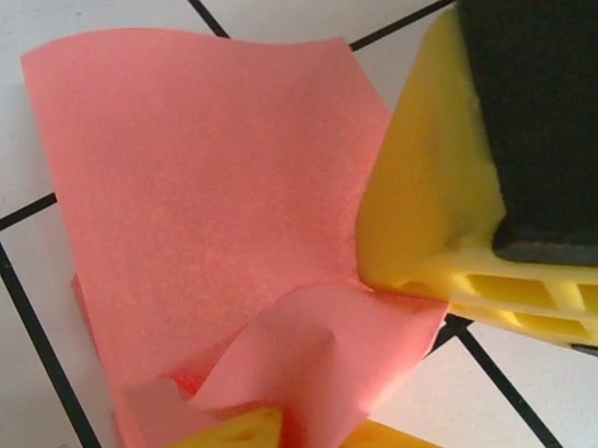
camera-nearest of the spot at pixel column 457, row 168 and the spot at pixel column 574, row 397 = spot at pixel column 457, row 168
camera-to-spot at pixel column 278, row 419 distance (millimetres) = 82
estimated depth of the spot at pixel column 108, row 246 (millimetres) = 147
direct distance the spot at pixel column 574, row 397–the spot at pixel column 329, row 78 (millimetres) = 127
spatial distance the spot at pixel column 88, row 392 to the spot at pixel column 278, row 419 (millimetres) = 72
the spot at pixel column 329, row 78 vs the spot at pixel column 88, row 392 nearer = spot at pixel column 88, row 392
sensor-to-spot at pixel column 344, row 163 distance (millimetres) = 166
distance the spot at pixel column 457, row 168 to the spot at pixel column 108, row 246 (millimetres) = 118
